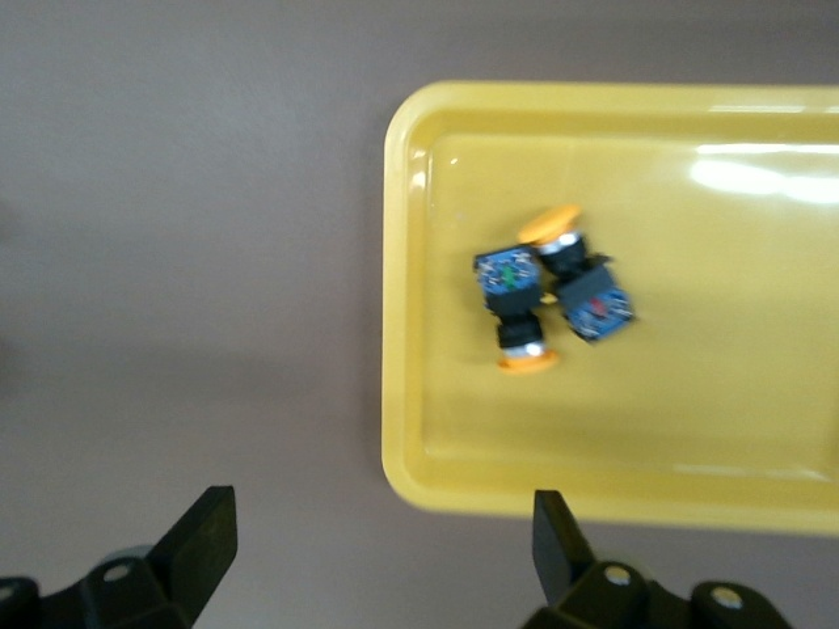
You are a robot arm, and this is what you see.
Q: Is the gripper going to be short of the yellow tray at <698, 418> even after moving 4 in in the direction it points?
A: Yes
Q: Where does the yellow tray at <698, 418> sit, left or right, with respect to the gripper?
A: Right, I think.
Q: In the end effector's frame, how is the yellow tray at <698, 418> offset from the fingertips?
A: It's 7.8 in right, 1.2 in down and 6.8 in forward.
